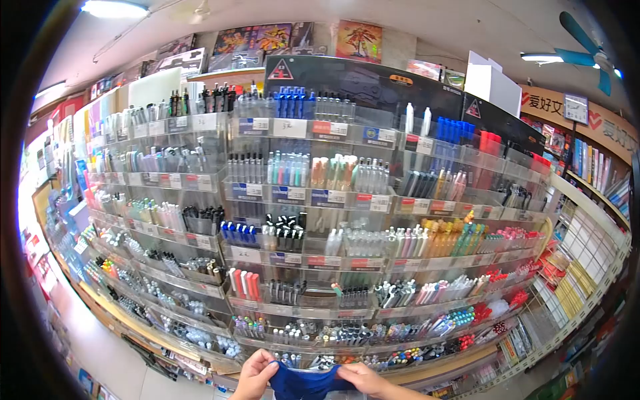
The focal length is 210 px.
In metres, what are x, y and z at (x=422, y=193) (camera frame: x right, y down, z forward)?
(0.156, -0.012, 0.334)

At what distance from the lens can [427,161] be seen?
1.225 ft

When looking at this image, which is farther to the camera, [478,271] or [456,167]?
[478,271]

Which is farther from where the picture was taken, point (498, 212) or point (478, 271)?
point (478, 271)

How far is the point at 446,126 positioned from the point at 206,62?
2183mm

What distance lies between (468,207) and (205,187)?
491mm

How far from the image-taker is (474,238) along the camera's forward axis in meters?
0.34

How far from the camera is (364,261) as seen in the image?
0.34m

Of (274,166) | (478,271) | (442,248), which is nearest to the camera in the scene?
(274,166)

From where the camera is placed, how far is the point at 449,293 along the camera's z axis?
360 mm

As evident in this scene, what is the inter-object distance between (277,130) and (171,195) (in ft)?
0.88

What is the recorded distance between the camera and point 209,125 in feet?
1.00

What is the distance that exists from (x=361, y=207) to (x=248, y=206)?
0.645ft

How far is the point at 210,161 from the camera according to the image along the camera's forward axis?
0.32 m

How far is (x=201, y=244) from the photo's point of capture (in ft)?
1.04

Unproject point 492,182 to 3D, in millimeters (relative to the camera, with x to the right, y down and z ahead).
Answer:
(394, -46, 393)

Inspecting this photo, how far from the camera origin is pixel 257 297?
0.35m

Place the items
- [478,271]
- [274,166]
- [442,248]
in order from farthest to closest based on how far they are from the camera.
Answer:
[478,271]
[442,248]
[274,166]

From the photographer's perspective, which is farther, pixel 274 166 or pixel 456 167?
pixel 456 167

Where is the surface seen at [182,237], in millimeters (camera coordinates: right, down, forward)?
(-291, 72, 315)

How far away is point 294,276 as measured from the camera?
0.37 meters

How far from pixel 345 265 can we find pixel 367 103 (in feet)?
0.97

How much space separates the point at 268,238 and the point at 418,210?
0.850 ft
